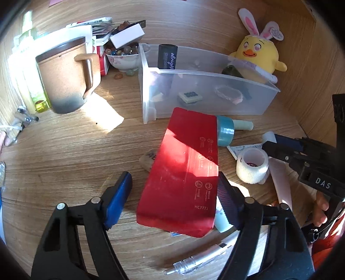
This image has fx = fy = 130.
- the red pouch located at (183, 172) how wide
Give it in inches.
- 2.1 in
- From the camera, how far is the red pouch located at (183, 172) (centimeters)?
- 10.1 cm
